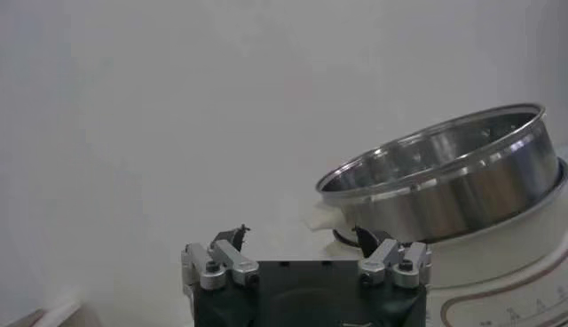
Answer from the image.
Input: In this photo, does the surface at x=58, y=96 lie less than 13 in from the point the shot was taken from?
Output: No.
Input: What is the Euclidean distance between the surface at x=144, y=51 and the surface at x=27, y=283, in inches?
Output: Roughly 22.5 in.
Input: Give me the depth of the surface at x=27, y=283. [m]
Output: Roughly 0.640 m.
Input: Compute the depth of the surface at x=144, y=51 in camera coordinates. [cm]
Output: Roughly 60.7 cm.
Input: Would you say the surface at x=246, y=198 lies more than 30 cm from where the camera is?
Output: Yes.
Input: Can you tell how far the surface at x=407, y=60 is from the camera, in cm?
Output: Roughly 67.6 cm.
